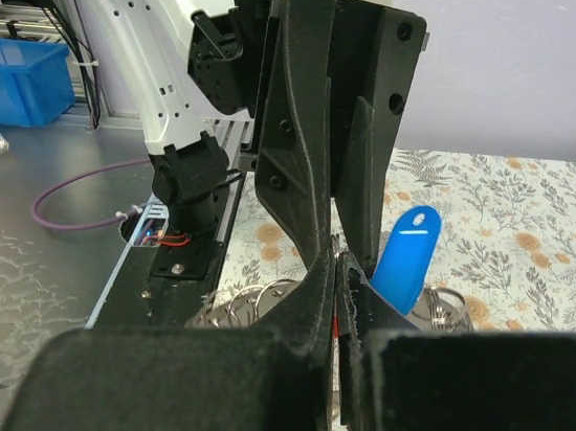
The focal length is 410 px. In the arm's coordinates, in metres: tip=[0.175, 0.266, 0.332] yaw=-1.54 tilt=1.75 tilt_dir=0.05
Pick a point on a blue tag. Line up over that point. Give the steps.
Blue tag: at (399, 277)
Where the gripper would land: below the picture
Error right in the picture ≈ 0.024 m
Error up in the picture ≈ -0.002 m
Picture right, in the arm's axes = (cos(yaw), sin(yaw)) = (cos(-1.54), sin(-1.54)) = (0.031, -1.000)
Picture up, in the arm's axes = (-sin(yaw), cos(yaw)) = (1.000, 0.031)
Move = error right × picture right + error up × picture up = 0.024 × (0.031, -1.000) + (-0.002) × (1.000, 0.031) = (-0.001, -0.024) m
Goal = tip + move = (0.175, 0.266) + (-0.001, -0.024) = (0.174, 0.242) m
Length of the move = √((-0.001)² + (-0.024)²) = 0.024 m
Lined up to begin with (within 0.02 m)? 0.024 ≥ 0.02, so no
